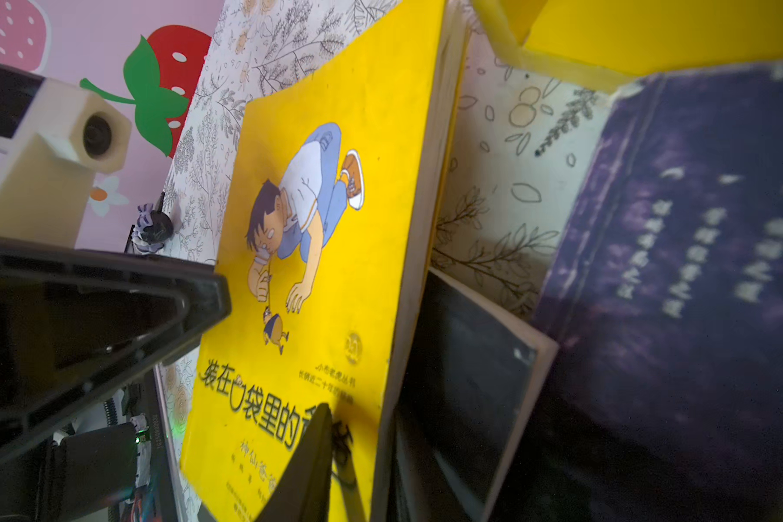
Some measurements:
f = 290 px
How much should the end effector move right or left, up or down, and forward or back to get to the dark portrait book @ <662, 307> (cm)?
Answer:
6.6cm right / 4.9cm up / 1.0cm back
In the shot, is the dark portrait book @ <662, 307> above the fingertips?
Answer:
yes
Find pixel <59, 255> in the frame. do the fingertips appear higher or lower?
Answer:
lower
